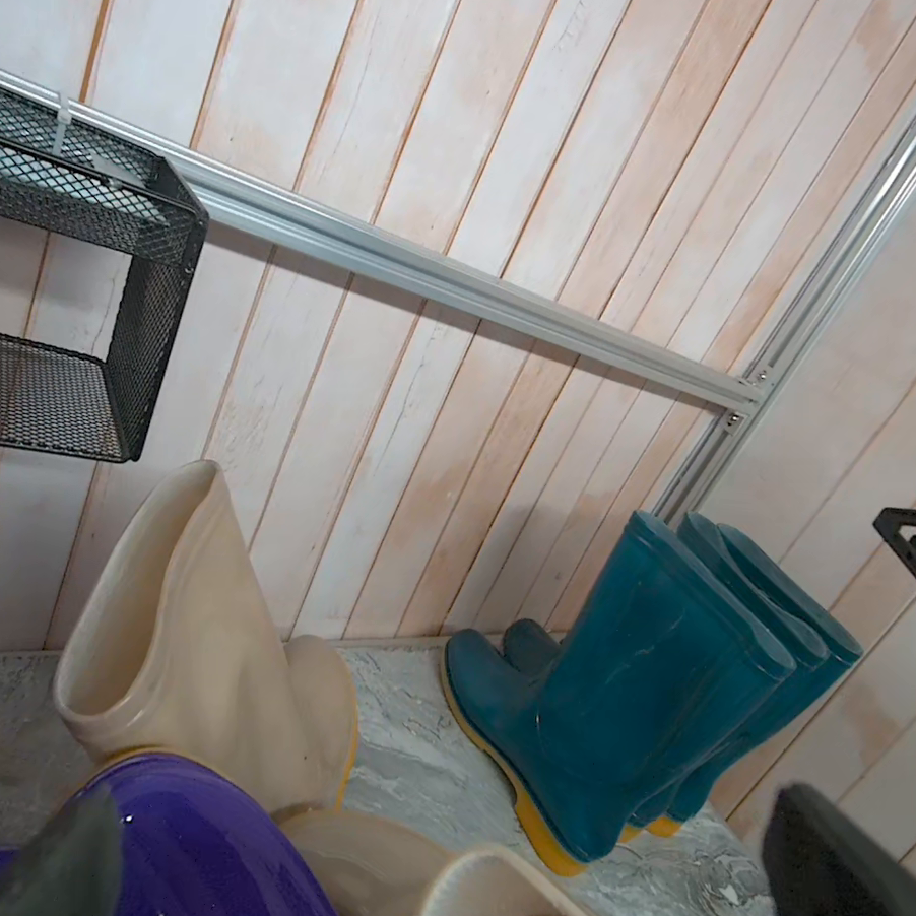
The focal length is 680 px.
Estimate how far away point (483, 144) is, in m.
0.539
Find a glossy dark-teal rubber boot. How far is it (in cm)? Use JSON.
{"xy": [666, 668], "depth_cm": 53.7}
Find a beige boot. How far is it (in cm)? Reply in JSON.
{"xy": [179, 677], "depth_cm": 30.3}
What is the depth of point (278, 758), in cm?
39.1
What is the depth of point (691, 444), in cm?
86.8
